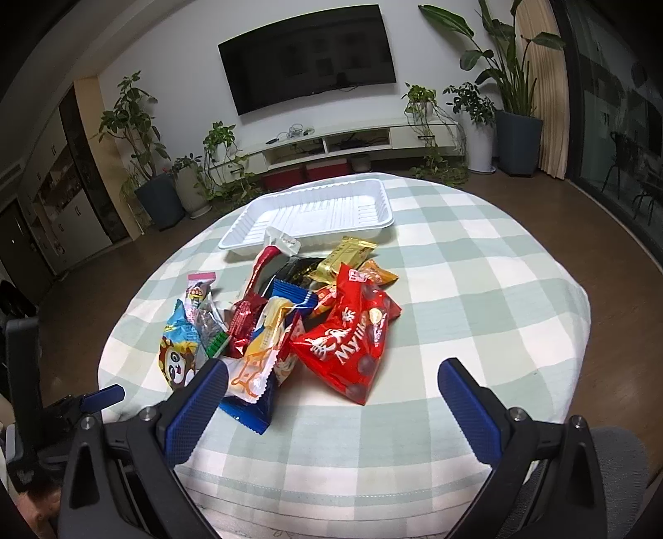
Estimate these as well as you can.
Operator: Compute the depth of pixel x=545, y=338 in camera coordinates.
1. 82 mm 2. 370 mm 3. 788 mm 4. 174 mm
Robot: 4.
Operator: Is pixel x=494, y=253 nearer the camera than pixel x=451, y=392, or is it the reverse?
1. pixel x=451, y=392 2. pixel x=494, y=253
Robot: 1.
Operator: Given pixel x=489, y=122 and pixel x=485, y=340, return the one farther from the camera.
1. pixel x=485, y=340 2. pixel x=489, y=122
Robot: 2.
Operator: distance from camera to pixel x=312, y=432?
1. 96 mm 2. 171 mm 3. 54 mm
Robot: 2.
Operator: How far from the camera would you say pixel x=269, y=295 is?
1. 171 mm 2. 263 mm
Robot: 2.
